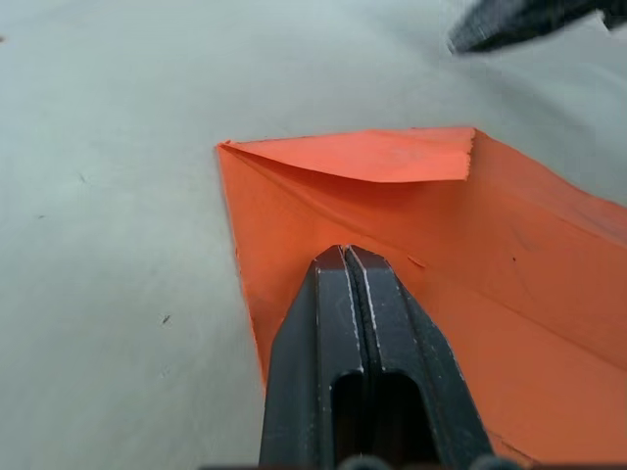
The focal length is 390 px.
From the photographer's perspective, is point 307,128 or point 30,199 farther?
point 307,128

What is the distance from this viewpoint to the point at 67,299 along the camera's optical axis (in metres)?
0.089

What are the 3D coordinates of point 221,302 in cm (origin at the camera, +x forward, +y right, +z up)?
(9.3, -2.2, -1.6)

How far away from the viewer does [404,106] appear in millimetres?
159

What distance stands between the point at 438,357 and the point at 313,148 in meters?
0.078

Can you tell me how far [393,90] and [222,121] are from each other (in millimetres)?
76

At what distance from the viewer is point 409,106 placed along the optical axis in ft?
0.525

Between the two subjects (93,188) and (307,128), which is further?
(307,128)

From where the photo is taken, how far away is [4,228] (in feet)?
0.313

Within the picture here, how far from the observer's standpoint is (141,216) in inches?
4.14

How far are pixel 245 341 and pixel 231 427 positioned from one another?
0.018 meters

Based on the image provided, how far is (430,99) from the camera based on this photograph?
0.545 ft

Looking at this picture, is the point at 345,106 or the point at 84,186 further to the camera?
the point at 345,106

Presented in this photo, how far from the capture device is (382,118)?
15.1 centimetres

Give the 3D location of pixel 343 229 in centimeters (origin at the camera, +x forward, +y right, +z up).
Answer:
(10.8, 0.8, 0.1)

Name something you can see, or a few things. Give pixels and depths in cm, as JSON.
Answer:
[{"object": "orange sheet", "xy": [508, 275], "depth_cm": 11.2}]

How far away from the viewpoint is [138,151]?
0.391ft
